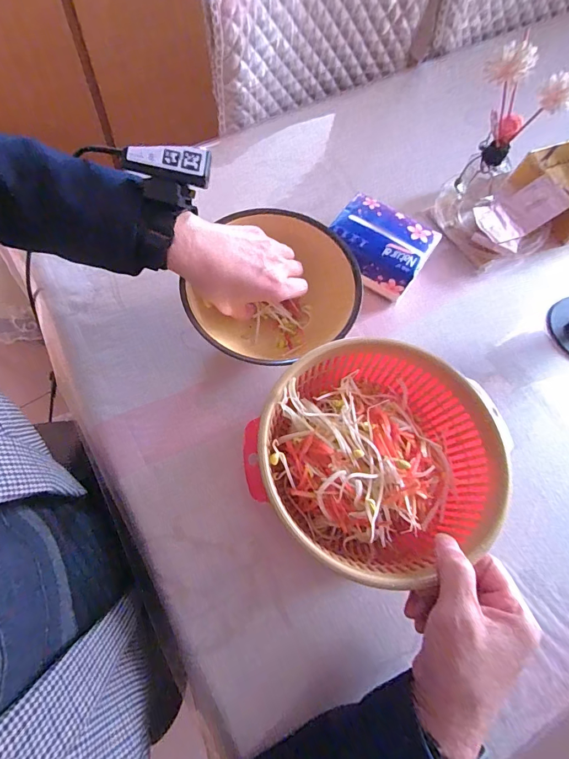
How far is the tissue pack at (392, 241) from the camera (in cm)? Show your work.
Edges: (336, 216), (419, 271)
True size ≈ 12.5 cm
Apparent size = √((419 − 336)² + (271 − 216)²) = 100 px
Focal length ≈ 390 px
Depth = focal length × true size / apparent size = 390 × 12.5 / 100 = 48.8 cm
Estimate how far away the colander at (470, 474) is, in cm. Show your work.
Edges: (257, 464), (510, 464)
True size ≈ 23.8 cm
Apparent size = 510 − 257 = 253 px
Depth = focal length × true size / apparent size = 390 × 23.8 / 253 = 36.7 cm
